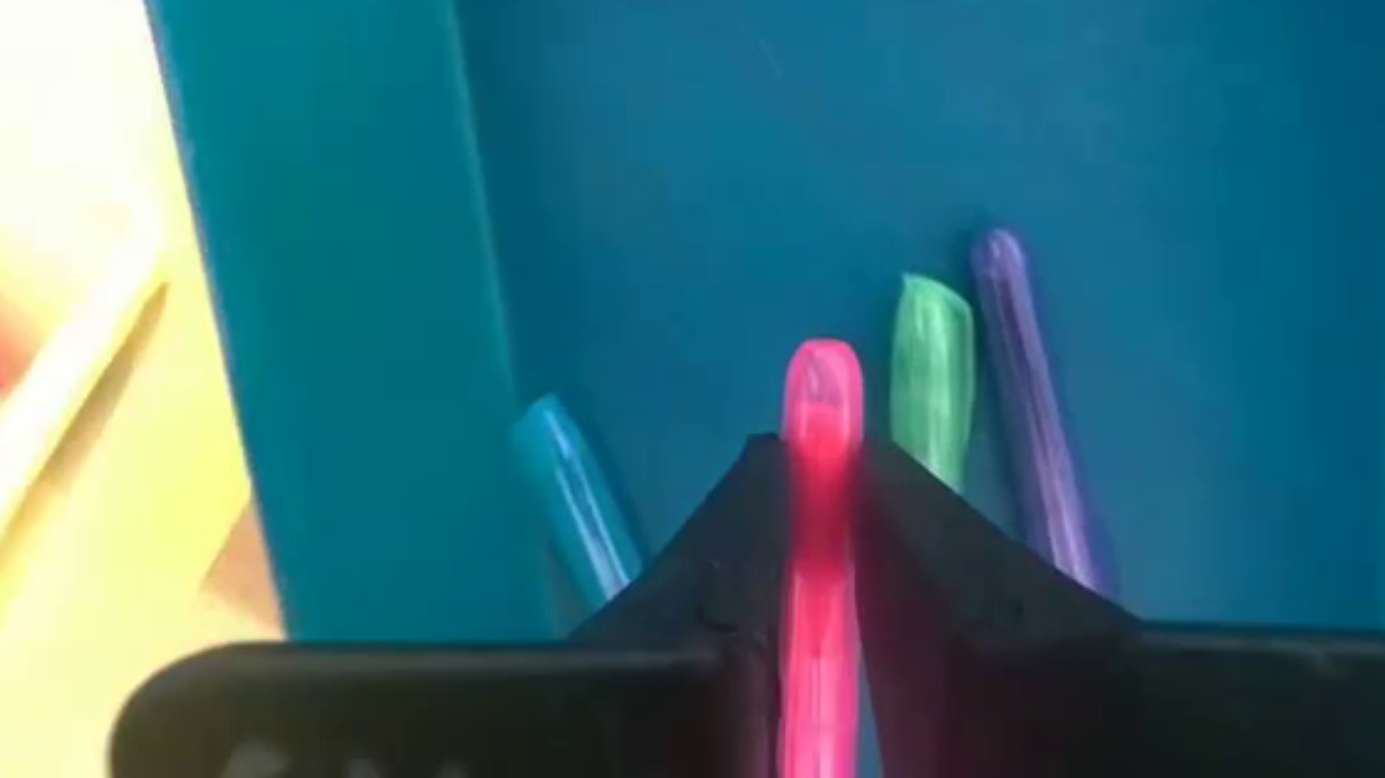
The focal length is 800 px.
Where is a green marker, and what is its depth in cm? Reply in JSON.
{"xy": [930, 370], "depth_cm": 14.4}
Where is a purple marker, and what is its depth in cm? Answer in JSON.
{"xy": [1056, 514], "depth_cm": 14.7}
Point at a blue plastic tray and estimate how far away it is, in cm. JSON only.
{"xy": [593, 122], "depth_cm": 14.6}
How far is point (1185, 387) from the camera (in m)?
0.155
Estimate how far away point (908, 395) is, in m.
0.146
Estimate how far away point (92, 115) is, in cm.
14.4
